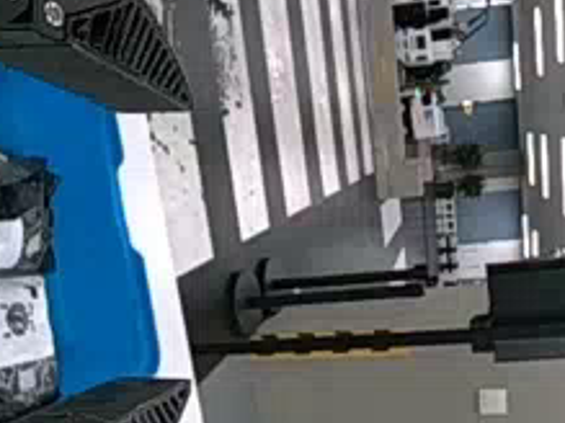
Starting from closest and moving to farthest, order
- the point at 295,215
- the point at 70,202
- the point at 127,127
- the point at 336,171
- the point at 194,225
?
the point at 70,202 → the point at 127,127 → the point at 194,225 → the point at 295,215 → the point at 336,171

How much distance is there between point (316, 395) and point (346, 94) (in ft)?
11.635

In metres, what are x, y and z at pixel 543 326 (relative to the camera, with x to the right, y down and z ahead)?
(0.798, 0.353, 1.591)

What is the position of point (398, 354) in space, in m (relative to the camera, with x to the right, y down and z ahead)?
(0.543, 0.672, 2.532)

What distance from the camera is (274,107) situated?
3.490 m

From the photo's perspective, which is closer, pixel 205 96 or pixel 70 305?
pixel 70 305

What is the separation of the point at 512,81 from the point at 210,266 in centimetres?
957.9

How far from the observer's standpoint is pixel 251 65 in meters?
3.181

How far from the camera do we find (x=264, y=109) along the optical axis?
332.8 centimetres

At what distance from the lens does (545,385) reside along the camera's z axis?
7.646 ft

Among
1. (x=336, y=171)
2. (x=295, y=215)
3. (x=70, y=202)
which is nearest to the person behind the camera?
(x=70, y=202)

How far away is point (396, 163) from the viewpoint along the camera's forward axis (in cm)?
731.3

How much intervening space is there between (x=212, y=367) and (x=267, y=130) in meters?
1.452

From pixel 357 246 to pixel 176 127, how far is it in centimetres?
334.9

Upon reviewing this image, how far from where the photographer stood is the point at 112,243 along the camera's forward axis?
1.762 ft

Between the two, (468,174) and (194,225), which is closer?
(194,225)

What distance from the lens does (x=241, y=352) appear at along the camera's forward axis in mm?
1911

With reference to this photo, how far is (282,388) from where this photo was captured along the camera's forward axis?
9.015 ft

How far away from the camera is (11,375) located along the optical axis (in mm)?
438

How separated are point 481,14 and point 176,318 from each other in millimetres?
10926

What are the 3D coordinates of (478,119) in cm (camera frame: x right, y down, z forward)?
(387.8, -182.8, 1067.9)

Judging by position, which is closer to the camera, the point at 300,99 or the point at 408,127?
the point at 300,99

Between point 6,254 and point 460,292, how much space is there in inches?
111.74
